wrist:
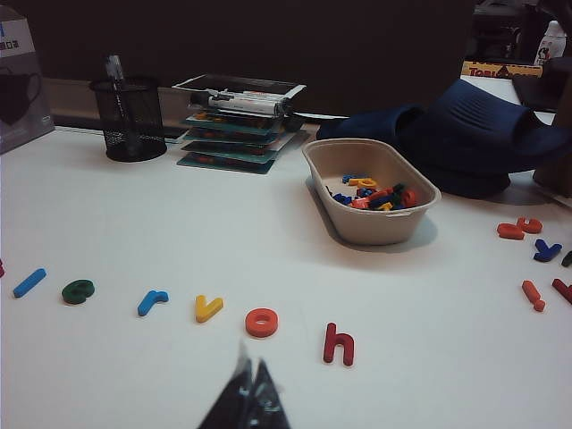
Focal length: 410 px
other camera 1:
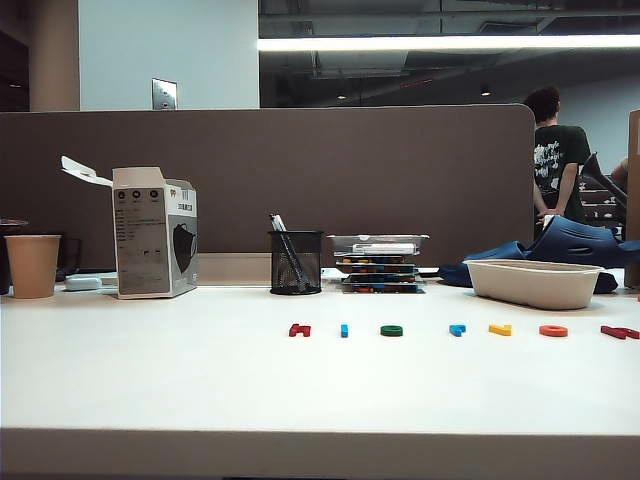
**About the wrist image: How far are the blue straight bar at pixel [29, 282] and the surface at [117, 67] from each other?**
Around 0.353 meters

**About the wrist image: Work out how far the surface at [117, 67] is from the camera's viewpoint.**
Around 0.572 meters

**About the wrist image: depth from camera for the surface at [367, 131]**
Around 0.543 meters

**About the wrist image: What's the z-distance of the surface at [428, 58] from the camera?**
Around 0.624 meters

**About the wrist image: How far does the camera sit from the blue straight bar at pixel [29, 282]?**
Around 0.337 meters

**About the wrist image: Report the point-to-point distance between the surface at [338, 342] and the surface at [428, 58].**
Around 0.499 meters

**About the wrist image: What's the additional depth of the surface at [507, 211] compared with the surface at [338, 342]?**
Around 0.173 meters

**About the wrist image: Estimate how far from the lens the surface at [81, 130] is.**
Around 0.673 meters

